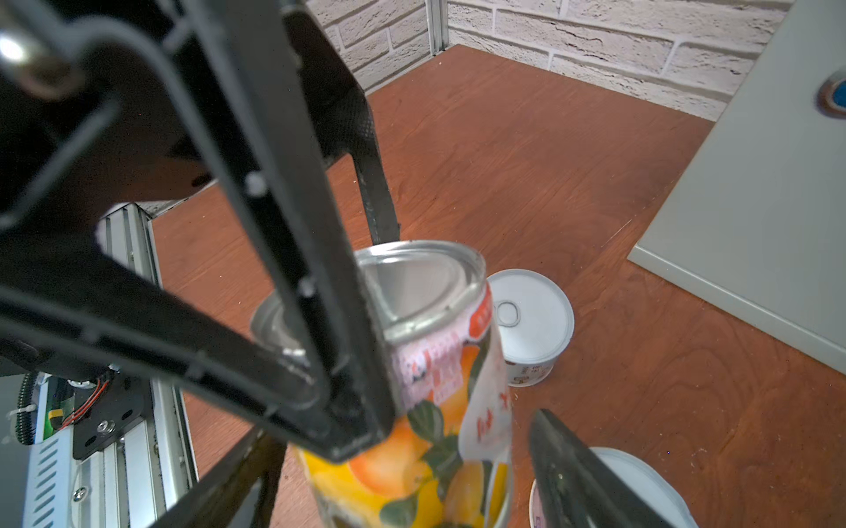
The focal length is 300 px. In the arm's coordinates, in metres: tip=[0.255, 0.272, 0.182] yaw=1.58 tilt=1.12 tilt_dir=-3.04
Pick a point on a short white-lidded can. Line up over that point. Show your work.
Short white-lidded can: pixel (533, 310)
Going straight down, the gripper lands at: (444, 465)
Offset right in the image ~ 0.081 m
Offset up in the image ~ 0.089 m
Image right, in the arm's axes = (cos(yaw), sin(yaw)) = (cos(1.58), sin(1.58)) = (-0.009, 1.000)
Image up, in the arm's axes = (-sin(yaw), cos(yaw)) = (-1.000, -0.009)
Move = offset right * image right + offset up * image up = 0.081 * (-0.009, 1.000) + 0.089 * (-1.000, -0.009) = (-0.090, 0.080) m
New position = tip + move = (0.255, 0.272) + (-0.090, 0.080) = (0.165, 0.352) m
Length of the move = sqrt((-0.090)**2 + 0.080**2) = 0.120 m
Lined up before the move (within 0.02 m)? 0.120 >= 0.02, so no
